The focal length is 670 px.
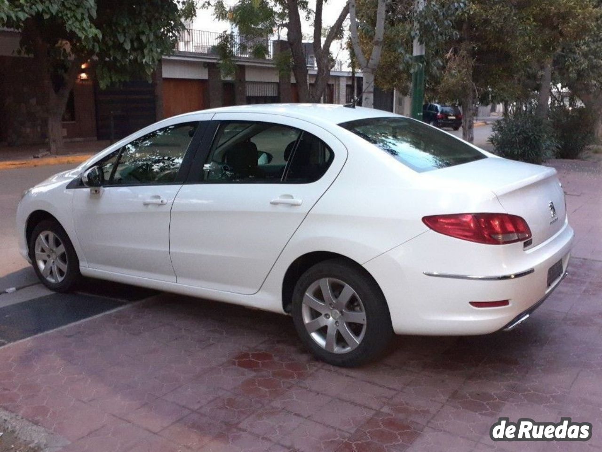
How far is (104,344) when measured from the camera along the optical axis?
15.6 feet

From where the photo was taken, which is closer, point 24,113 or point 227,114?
point 227,114

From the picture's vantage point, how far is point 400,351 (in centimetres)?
463

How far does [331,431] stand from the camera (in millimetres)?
3521

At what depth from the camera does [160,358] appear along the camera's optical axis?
14.8ft

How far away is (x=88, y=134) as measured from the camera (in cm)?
2498

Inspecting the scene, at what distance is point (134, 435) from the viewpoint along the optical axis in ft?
11.5

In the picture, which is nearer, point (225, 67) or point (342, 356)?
point (342, 356)

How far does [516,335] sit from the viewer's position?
4887 mm

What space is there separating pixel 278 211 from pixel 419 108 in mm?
4507

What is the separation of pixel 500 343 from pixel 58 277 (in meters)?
3.77

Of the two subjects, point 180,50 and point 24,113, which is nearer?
point 24,113

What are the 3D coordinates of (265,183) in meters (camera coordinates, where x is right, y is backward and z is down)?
(-0.24, -4.54, -0.29)

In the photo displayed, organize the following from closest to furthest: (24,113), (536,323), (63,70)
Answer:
1. (536,323)
2. (63,70)
3. (24,113)

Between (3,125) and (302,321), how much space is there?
20.9m

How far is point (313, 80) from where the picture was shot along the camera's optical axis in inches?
1526

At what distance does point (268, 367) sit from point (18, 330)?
205 cm

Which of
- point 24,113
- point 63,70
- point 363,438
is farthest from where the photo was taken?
point 24,113

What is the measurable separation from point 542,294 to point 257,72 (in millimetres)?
30115

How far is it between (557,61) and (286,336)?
18348 millimetres

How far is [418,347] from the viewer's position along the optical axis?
4.69 metres

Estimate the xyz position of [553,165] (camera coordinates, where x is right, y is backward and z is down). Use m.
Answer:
(6.41, -16.91, -1.53)

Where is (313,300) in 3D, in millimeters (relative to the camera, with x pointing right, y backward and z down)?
(81, -4324, 486)
